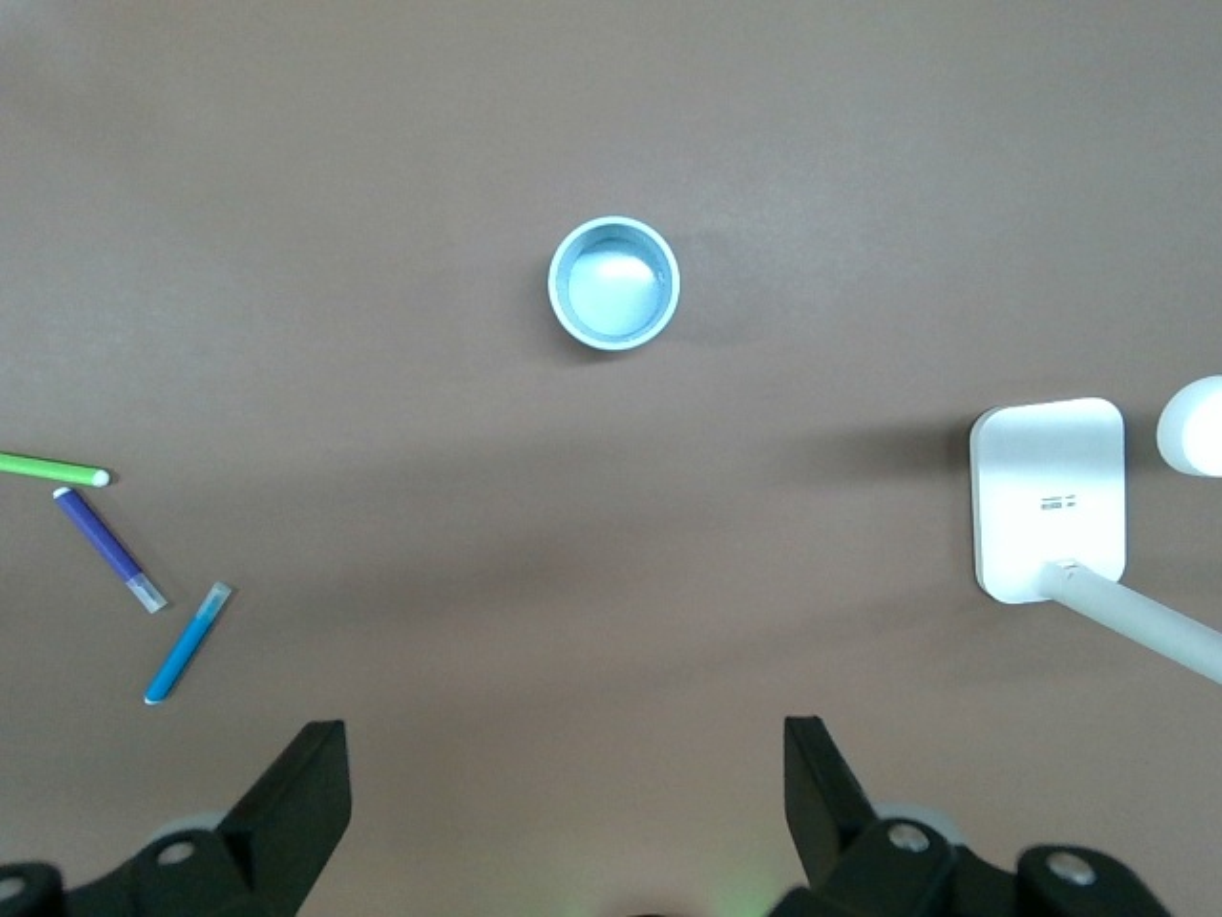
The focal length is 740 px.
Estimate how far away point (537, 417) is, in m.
0.619
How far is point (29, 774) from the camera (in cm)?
69.0
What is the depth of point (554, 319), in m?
0.605
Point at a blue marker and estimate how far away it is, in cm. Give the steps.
Position in the image: (79, 511)
Edge pixels: (60, 489), (161, 608)
Apparent size = √((161 − 60)² + (608 − 489)²) = 156 px
Actual size ≈ 13.2 cm
Depth = focal length × actual size / apparent size = 740 × 13.2 / 156 = 62.6 cm
